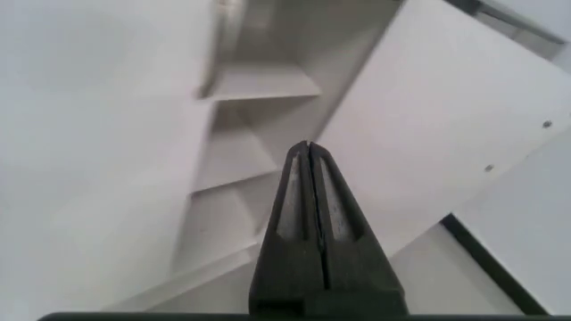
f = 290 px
Query: How much farther off is the spot at (504, 270) than the spot at (559, 168)? Give it in millimetres. A rough figure will do. Return JSON.
Result: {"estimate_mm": 219}
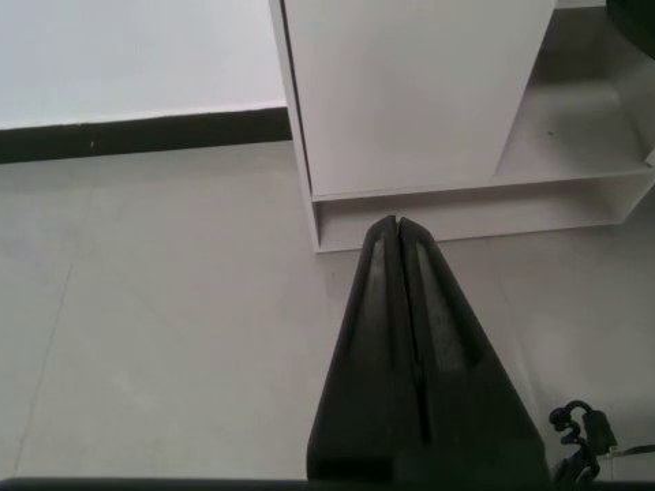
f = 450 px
Query: How much farther off is the spot at (272, 449) than the spot at (519, 48)? Give it in millimetres. A rough figure will do. Return JSON.
Result: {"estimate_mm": 134}
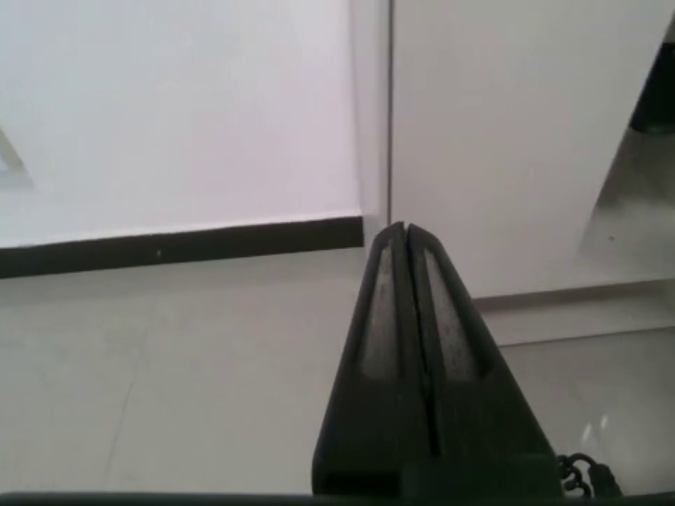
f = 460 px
Query: How much farther off is the spot at (236, 155) than the spot at (504, 159)? Give it in millimetres. A rough figure will do. Return JSON.
Result: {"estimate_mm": 292}
